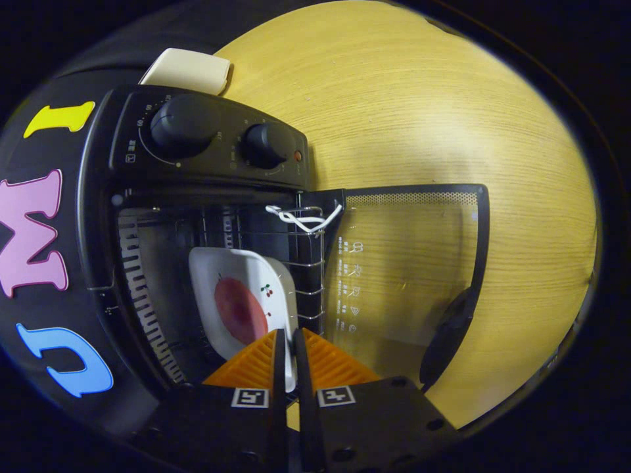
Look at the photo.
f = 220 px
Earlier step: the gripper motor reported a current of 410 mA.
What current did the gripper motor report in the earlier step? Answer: The gripper motor reported a current of 410 mA.
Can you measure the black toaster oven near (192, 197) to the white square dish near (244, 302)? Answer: 120 millimetres
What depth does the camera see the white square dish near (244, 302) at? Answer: 179 millimetres
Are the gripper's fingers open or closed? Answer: The gripper's fingers are nearly closed, with the rim of the white dish between them.
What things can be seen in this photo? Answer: There is a black toaster oven with its door open, a white dish with something reddish on it, a white twisted cord or tie, colorful letters, a wooden table, a cream-colored object and a gripper with orange fingers.
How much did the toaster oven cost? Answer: Can't tell from the photo.
